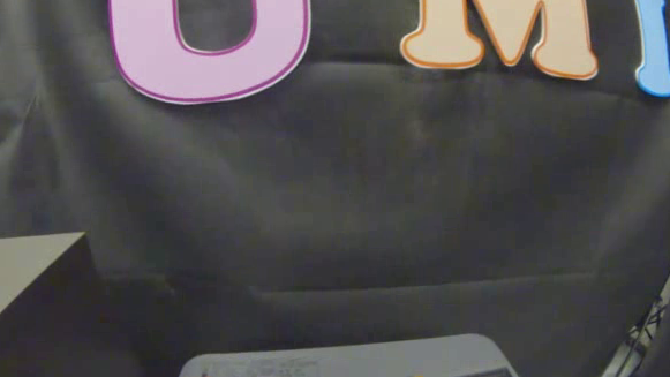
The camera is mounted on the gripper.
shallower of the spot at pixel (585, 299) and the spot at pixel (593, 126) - the spot at pixel (593, 126)
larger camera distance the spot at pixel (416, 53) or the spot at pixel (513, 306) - the spot at pixel (513, 306)
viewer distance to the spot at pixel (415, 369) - 347 mm
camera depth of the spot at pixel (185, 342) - 589 mm
